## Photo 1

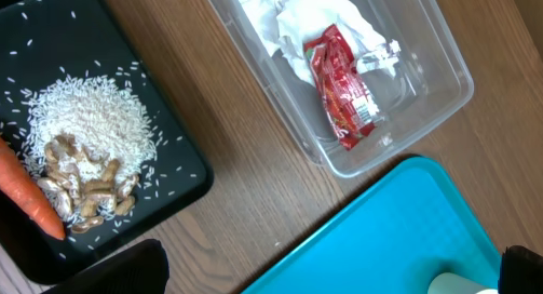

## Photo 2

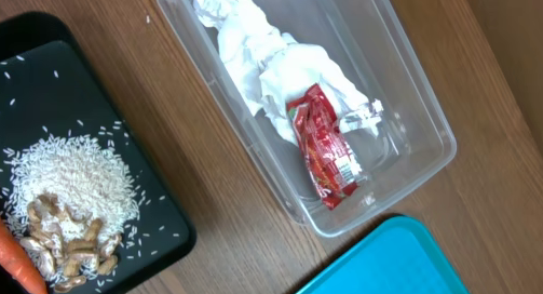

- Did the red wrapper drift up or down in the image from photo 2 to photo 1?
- Up
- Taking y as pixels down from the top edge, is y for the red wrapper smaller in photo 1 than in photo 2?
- Yes
